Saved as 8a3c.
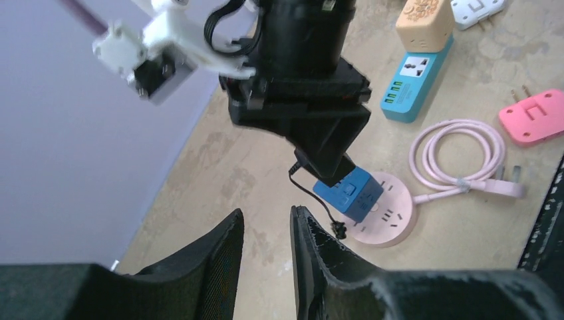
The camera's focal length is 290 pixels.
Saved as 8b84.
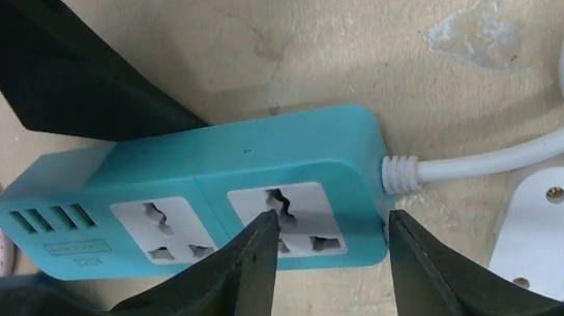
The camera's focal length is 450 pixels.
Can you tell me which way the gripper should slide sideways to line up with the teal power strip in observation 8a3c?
right
